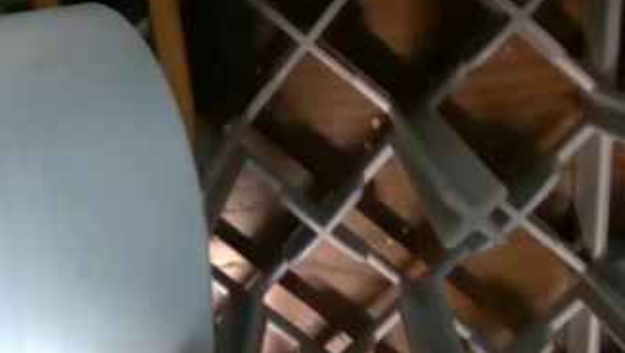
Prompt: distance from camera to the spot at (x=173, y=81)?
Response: 168 millimetres

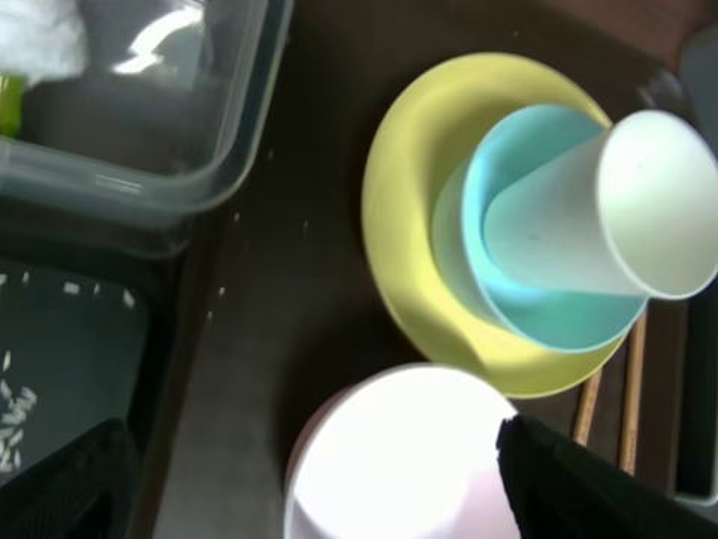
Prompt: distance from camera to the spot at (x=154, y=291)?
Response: 207 millimetres

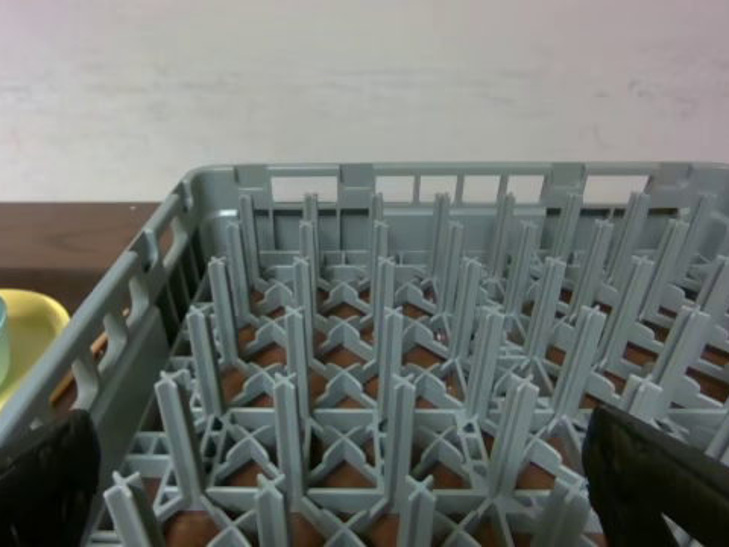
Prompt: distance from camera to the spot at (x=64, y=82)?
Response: 530 millimetres

